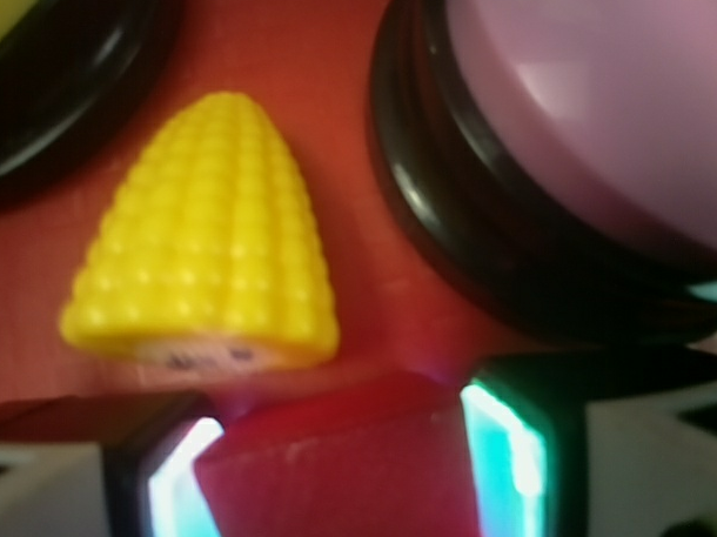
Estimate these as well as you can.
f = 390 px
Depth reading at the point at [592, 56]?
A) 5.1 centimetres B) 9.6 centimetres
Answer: A
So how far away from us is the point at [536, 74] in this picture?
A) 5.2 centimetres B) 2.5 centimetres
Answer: A
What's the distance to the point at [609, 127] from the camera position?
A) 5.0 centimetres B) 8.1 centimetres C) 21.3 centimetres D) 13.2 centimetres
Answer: A
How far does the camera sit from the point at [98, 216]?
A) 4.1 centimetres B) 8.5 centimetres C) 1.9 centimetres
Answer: B
